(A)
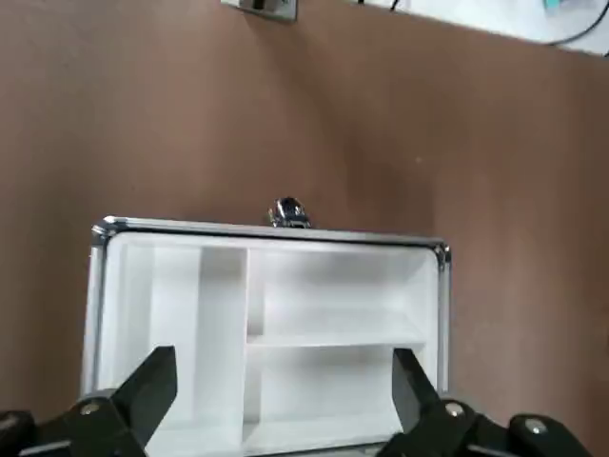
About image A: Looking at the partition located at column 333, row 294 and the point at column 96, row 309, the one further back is the partition located at column 333, row 294.
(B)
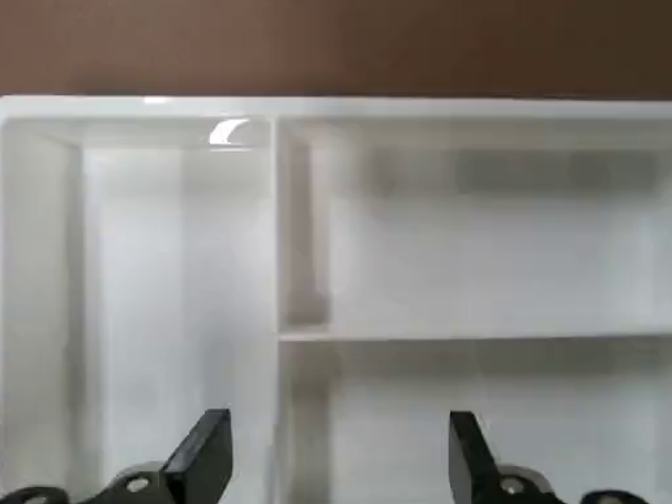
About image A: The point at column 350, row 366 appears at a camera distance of 294 mm.
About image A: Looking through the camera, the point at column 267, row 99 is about 375 mm away.
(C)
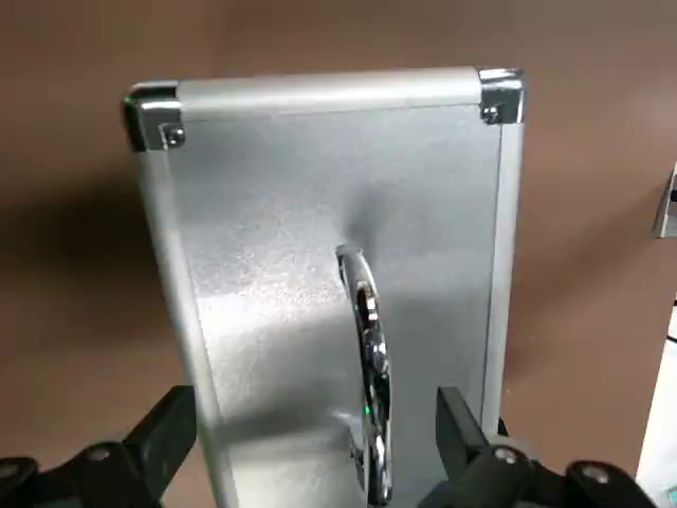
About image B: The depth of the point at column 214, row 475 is 133 mm.
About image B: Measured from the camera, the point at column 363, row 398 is 183 mm away.
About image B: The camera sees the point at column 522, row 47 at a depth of 188 mm.
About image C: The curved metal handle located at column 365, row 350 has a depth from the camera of 142 mm.
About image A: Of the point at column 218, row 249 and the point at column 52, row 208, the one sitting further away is the point at column 52, row 208.
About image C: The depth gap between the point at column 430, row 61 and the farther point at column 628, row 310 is 105 mm.
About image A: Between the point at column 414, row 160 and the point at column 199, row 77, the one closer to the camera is the point at column 199, row 77.
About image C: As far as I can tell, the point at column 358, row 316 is 145 mm from the camera.
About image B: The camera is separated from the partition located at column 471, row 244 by 185 mm.
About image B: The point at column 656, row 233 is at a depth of 178 mm.
